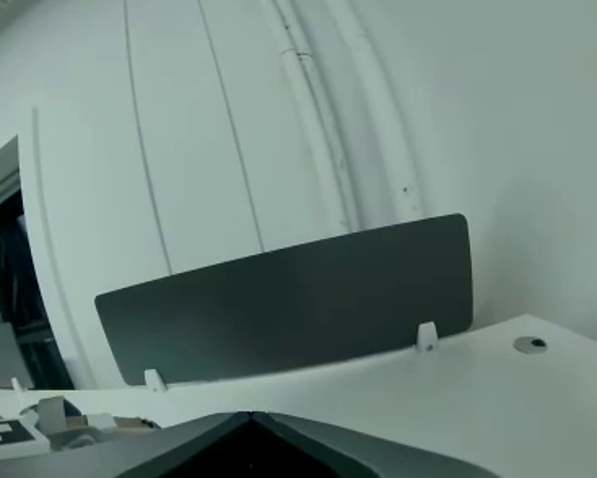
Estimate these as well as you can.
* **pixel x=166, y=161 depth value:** 697 mm.
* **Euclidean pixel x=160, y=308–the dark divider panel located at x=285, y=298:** 265 mm.
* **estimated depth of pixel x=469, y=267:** 454 mm.
